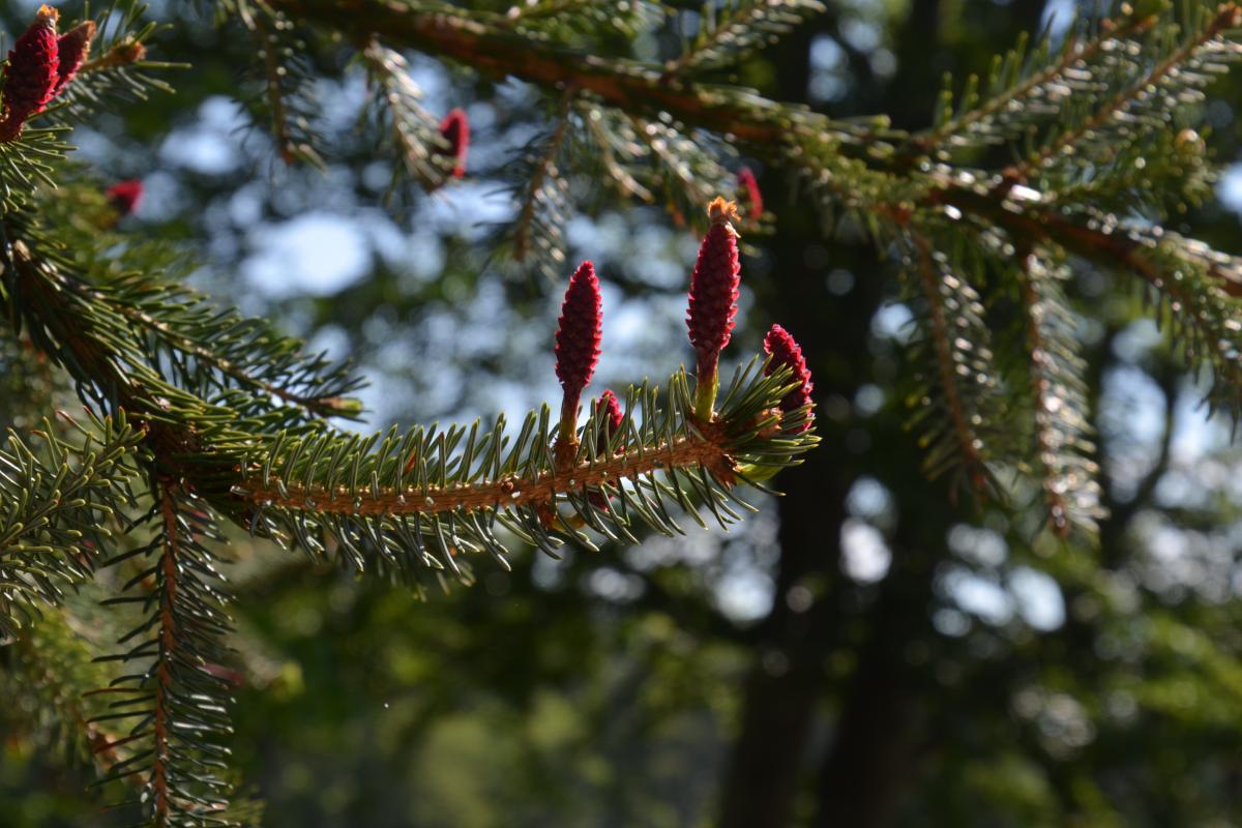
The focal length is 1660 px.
Tell me how far into the scene the spruce branch at (516, 479) sits, measured from the camera. In metres, please.
0.357m

Let me know the depth of the tall red cone at (713, 300). In metres, please.
0.329m

Estimate how far from the lens the brown branch stem at (502, 486) is. In metres, please.
0.358m

Which would the camera see as farther away: the spot at pixel (391, 509) or the spot at pixel (74, 333)?
the spot at pixel (74, 333)

How far do you reckon the brown branch stem at (502, 486) is from the tall red cone at (713, 300) in metres?
0.065m

Find the depth of the spot at pixel (469, 482). In metres, please.
0.361m

Estimate depth: the spot at pixel (190, 421). In metres, please.
0.393m

